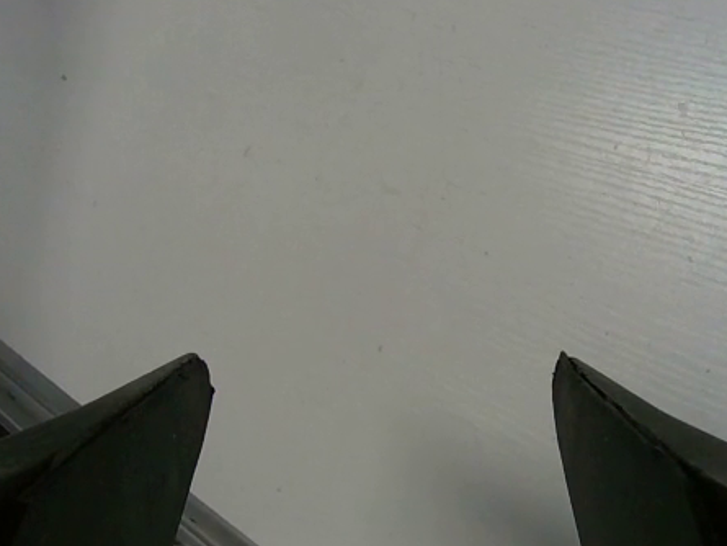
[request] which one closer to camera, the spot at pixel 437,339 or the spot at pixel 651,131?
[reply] The spot at pixel 437,339 and the spot at pixel 651,131 differ in depth, and the closer of them is the spot at pixel 651,131.
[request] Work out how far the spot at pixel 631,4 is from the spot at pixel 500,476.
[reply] The distance separating the spot at pixel 631,4 and the spot at pixel 500,476 is roughly 8 inches.
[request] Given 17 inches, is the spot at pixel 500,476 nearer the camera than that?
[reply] Yes.
